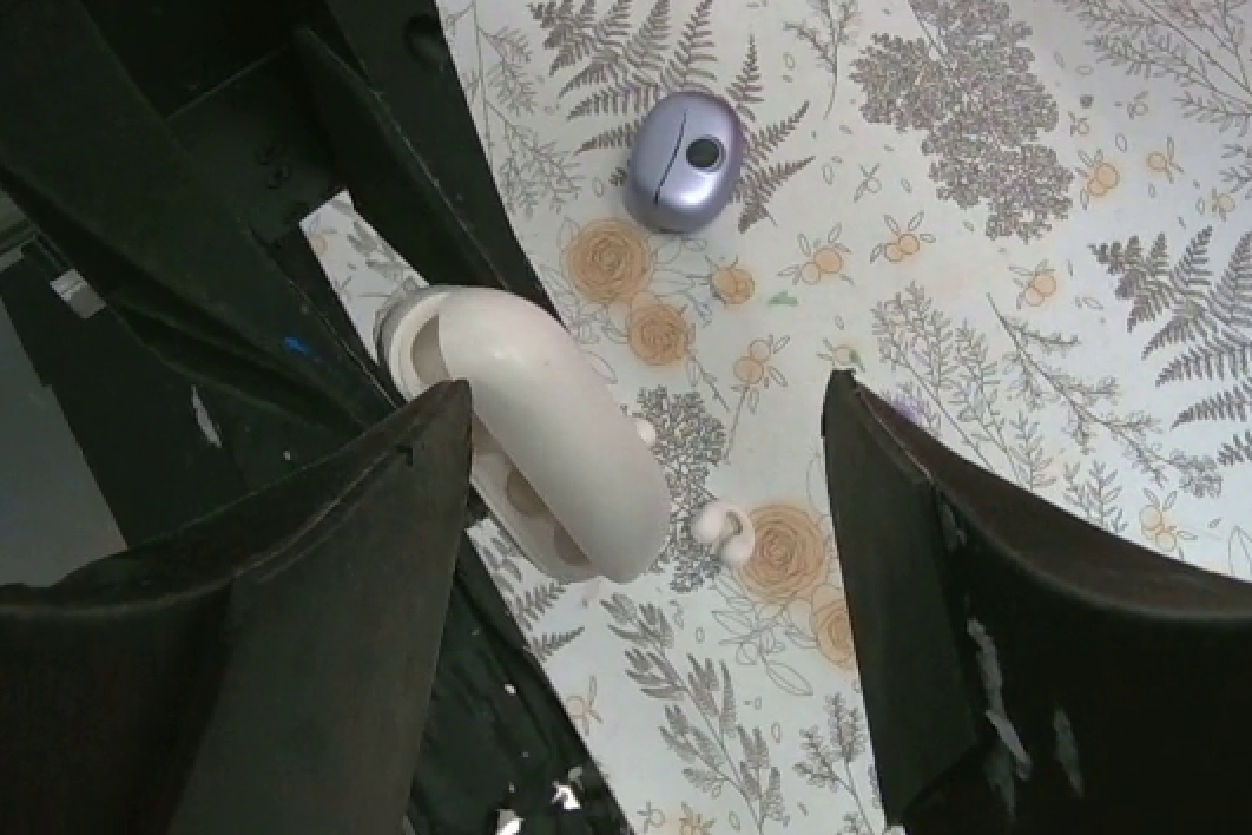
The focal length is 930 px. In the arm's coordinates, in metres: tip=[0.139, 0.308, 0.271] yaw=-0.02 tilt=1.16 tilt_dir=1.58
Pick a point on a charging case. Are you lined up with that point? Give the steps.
Charging case: at (569, 472)
Spot straight below the gripper: (700, 499)
Error right in the picture ≈ -0.015 m
Error up in the picture ≈ -0.010 m (measured parallel to the ground, though from here the point appears above the landing spot)
Picture right, in the arm's axes = (cos(yaw), sin(yaw)) = (cos(-0.02), sin(-0.02)) = (1.000, -0.020)
Picture up, in the arm's axes = (-sin(yaw), cos(yaw)) = (0.020, 1.000)
Move = error right × picture right + error up × picture up = -0.015 × (1.000, -0.020) + (-0.010) × (0.020, 1.000) = (-0.015, -0.010) m
New position = tip + move = (0.139, 0.308) + (-0.015, -0.010) = (0.124, 0.298) m
Distance to move = √((-0.015)² + (-0.010)²) = 0.018 m
Lined up (within 0.02 m)? 0.018 < 0.02, so yes
